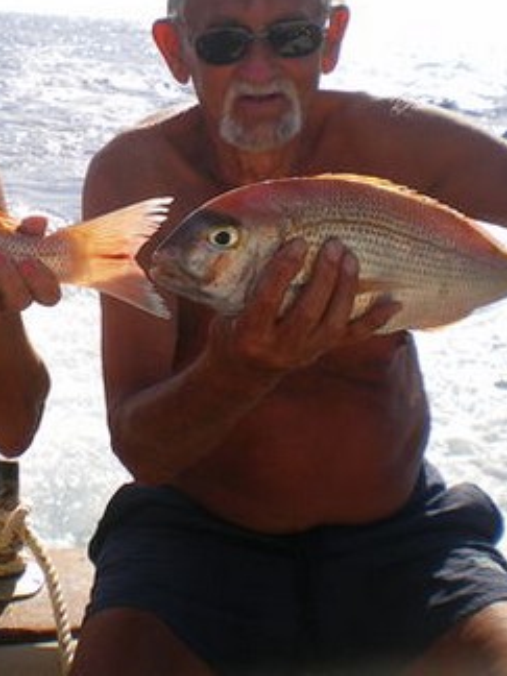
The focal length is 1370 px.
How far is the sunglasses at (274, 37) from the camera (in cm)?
145.7
